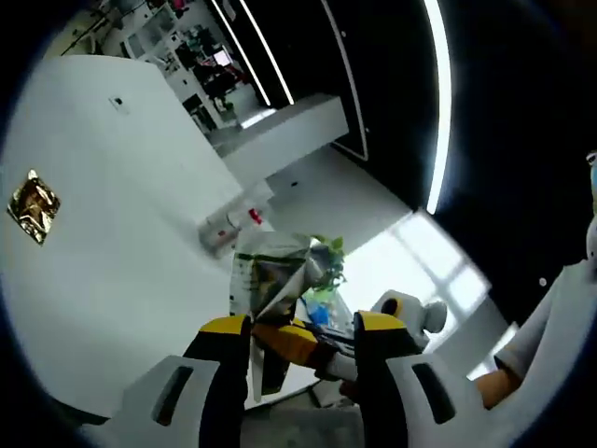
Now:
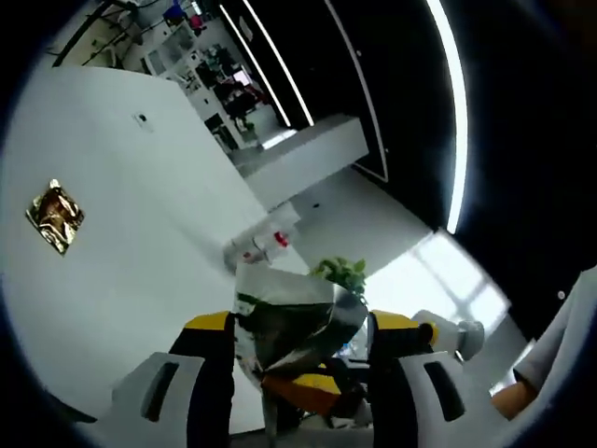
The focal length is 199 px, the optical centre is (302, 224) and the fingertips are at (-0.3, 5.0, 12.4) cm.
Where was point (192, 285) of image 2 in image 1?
[169, 266]
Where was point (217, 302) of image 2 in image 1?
[198, 283]
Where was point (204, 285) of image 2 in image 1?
[181, 265]
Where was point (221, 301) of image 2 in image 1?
[199, 282]
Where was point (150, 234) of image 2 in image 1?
[127, 218]
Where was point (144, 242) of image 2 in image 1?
[121, 226]
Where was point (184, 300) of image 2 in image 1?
[162, 281]
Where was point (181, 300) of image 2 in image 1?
[159, 282]
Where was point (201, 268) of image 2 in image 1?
[177, 248]
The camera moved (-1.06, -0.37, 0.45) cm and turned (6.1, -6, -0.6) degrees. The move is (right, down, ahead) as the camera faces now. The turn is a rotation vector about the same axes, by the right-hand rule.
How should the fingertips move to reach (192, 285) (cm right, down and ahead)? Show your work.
In image 1: (169, 266)
Lens distortion: too large to triangulate
Estimated depth ~ 25.7 cm
Right of the camera ~ -16.6 cm
Down from the camera ~ 9.2 cm
Offset = (right, down, depth) - fingertips = (-16.6, 9.2, 25.7) - (-0.3, 5.0, 12.4) = (-16.3, 4.2, 13.3) cm
Between the fingers? no
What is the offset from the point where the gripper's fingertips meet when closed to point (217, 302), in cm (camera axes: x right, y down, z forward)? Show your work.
In image 1: (198, 283)
Lens distortion: too large to triangulate
Estimated depth ~ 29.2 cm
Right of the camera ~ -14.1 cm
Down from the camera ~ 13.1 cm
Offset = (right, down, depth) - fingertips = (-14.1, 13.1, 29.2) - (-0.3, 5.0, 12.4) = (-13.8, 8.1, 16.8) cm
Between the fingers? no
